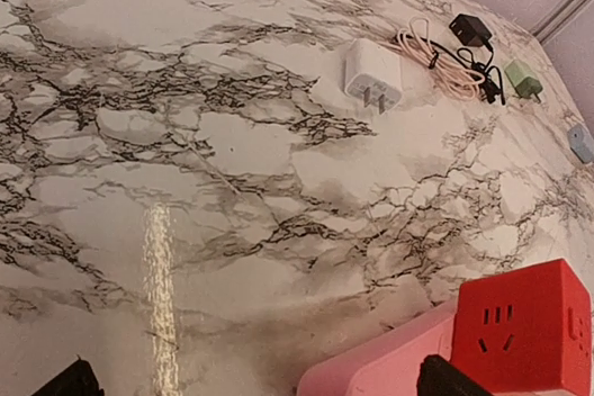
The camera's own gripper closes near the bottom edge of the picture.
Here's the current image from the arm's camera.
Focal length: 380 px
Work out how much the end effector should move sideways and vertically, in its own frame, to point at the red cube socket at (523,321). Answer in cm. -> 11.7 cm to the right, then 2.1 cm down
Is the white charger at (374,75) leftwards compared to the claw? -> no
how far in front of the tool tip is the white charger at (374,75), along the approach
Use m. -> 0.196 m
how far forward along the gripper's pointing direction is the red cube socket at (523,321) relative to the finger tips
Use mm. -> 33 mm
